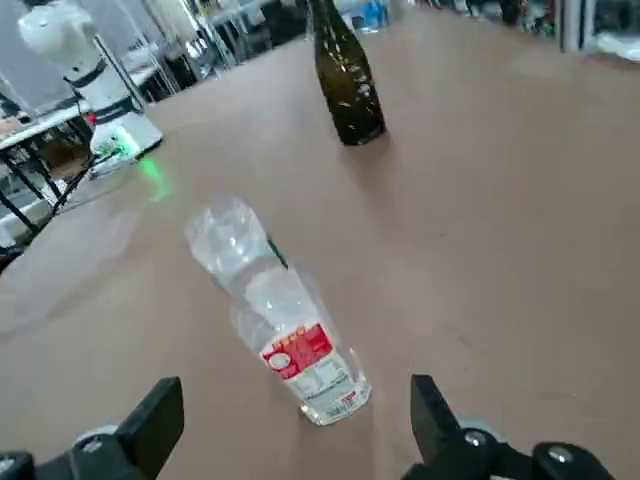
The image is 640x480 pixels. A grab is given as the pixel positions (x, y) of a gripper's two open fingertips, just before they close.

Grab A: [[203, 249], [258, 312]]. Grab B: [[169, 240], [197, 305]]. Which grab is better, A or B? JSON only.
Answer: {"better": "A", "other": "slips"}

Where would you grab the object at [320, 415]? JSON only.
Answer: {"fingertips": [[196, 293], [289, 236]]}

